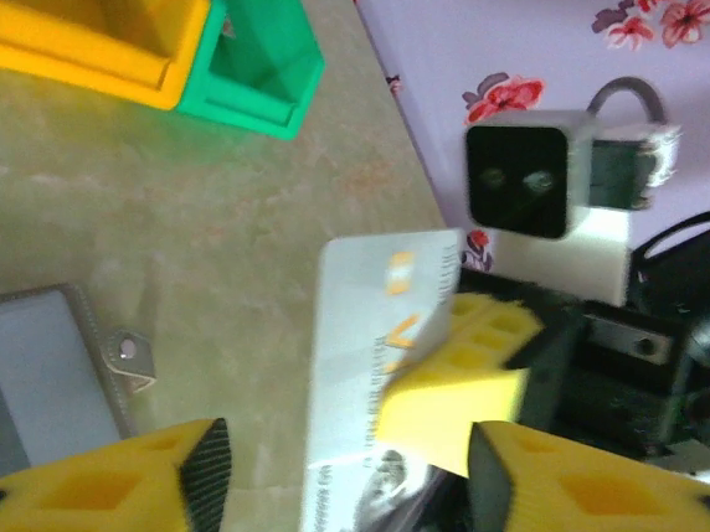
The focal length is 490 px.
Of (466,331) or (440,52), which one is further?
(440,52)

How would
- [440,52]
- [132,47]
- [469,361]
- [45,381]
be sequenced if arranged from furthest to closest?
1. [440,52]
2. [132,47]
3. [45,381]
4. [469,361]

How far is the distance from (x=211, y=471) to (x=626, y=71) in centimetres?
75.6

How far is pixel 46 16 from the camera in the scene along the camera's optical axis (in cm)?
21.9

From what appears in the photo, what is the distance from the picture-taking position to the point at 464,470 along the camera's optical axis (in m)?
0.134

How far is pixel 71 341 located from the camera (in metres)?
0.218

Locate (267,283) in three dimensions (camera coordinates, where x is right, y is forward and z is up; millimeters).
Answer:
(-64, 354, -13)

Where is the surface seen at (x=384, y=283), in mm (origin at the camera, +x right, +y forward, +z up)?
(7, 122, -4)

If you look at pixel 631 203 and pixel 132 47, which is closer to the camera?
pixel 631 203

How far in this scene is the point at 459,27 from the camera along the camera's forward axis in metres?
0.748

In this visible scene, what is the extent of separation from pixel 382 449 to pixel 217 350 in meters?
0.182

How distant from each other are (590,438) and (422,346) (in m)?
0.079

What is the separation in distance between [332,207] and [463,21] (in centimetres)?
46.0

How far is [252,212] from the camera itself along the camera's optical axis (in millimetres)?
370

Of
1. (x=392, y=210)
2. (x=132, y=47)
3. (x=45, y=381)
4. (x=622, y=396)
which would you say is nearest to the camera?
(x=622, y=396)

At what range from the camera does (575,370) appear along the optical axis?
6.89 inches

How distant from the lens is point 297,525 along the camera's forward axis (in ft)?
0.972

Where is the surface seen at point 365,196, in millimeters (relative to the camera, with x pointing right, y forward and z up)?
(12, 541, 77)

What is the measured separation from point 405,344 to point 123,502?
0.086 meters

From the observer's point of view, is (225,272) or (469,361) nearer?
(469,361)

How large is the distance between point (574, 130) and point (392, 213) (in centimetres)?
43.2

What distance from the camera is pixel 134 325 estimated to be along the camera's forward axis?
25.5 cm

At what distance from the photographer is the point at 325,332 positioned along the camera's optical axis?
0.112m
